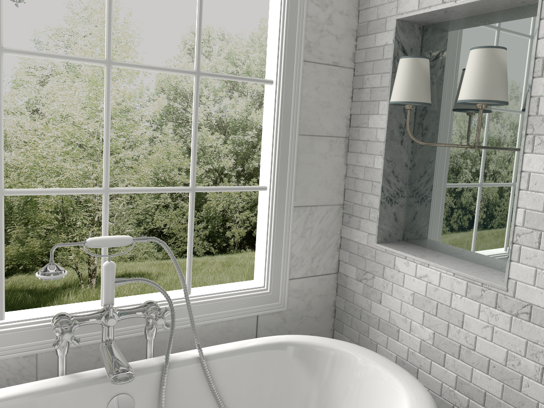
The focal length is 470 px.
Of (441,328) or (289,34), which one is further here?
(289,34)

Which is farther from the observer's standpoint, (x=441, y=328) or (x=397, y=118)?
(x=397, y=118)

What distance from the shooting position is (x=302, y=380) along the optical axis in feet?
6.86

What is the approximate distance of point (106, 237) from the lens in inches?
70.2

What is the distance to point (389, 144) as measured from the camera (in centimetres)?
231

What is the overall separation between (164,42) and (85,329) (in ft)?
19.1

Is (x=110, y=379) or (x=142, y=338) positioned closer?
(x=110, y=379)

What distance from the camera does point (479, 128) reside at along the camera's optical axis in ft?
5.96

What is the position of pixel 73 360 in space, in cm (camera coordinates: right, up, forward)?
(-82, -73, 194)

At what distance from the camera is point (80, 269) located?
6844 millimetres

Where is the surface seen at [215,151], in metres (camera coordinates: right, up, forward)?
(-0.92, 0.53, 7.69)

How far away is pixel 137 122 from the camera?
6.98 meters

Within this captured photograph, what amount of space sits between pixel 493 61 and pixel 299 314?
1546 mm

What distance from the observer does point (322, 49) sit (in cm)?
237

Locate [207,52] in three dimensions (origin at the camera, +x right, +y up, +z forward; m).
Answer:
(-1.01, 2.07, 7.39)

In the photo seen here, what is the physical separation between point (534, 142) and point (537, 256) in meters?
0.40

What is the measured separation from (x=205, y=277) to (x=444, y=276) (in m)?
6.29

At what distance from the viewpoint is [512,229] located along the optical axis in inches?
68.4

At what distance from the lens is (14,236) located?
635 centimetres

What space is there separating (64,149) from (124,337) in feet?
16.9

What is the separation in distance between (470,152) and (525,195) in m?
0.44

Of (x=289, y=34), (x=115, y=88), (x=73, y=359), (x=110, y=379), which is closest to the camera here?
(x=110, y=379)

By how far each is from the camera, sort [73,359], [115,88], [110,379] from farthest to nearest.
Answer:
[115,88], [73,359], [110,379]
